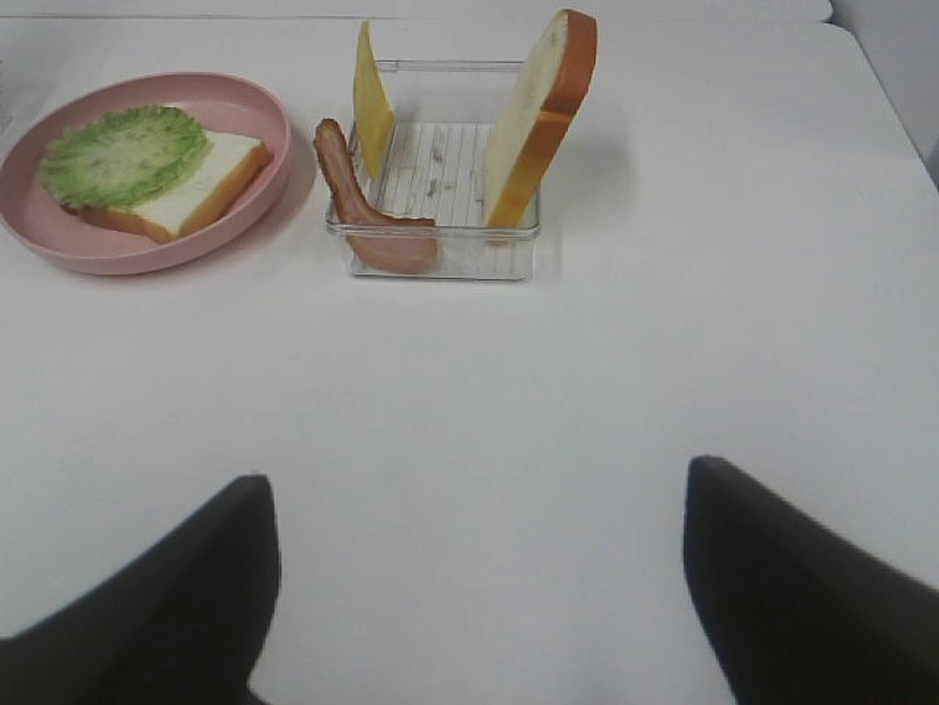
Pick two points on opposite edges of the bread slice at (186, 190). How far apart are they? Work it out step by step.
Actual span ≈ 11.4 cm
Edges: (124, 230), (263, 142)
Span in the image = √((263 - 124)² + (230 - 142)²) = 165 px
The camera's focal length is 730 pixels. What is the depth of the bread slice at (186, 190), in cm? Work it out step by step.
Depth = focal length · actual span / span in the image = 730 · 11.4 / 165 = 50.4 cm
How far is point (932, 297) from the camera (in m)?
0.45
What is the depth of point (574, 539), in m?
0.36
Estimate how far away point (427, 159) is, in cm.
55.9
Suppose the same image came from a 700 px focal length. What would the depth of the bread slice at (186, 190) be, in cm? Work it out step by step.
Depth = focal length · actual span / span in the image = 700 · 11.4 / 165 = 48.4 cm
